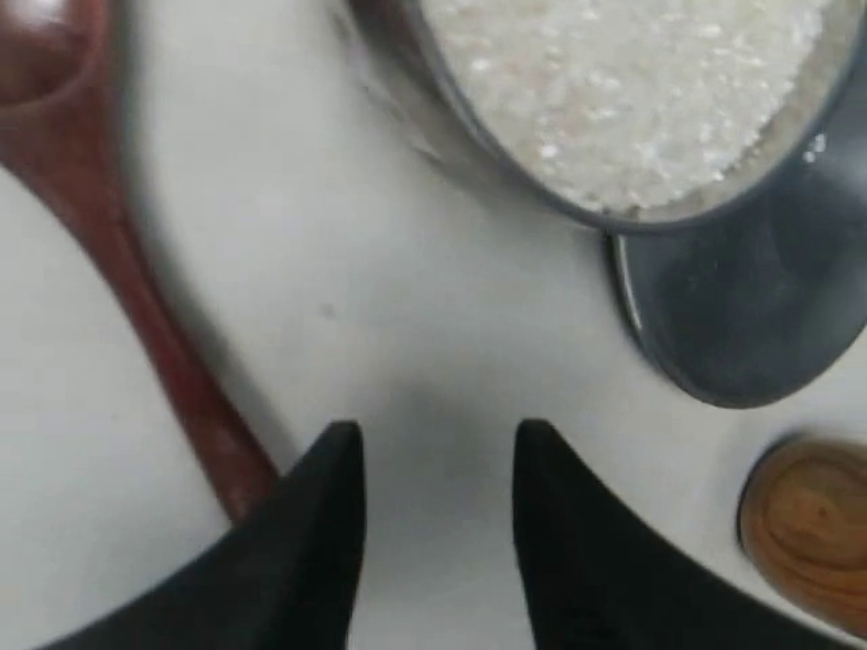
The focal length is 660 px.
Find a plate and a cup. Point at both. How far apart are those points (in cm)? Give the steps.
Plate: at (759, 312), depth ≈ 26.6 cm
Cup: at (809, 530), depth ≈ 26.4 cm
Difference in the image plane ≈ 8.7 cm
Depth difference = 26.6 - 26.4 = 0.2 cm
Total distance = √(difference in the image plane² + depth difference²) = √(8.7² + 0.2²) = 8.7 cm
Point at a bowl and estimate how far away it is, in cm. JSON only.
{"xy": [447, 114], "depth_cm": 9.7}
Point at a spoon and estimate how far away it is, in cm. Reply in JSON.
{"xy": [129, 259], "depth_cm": 12.7}
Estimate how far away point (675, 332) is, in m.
0.236
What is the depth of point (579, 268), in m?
0.208
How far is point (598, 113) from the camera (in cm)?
11.9
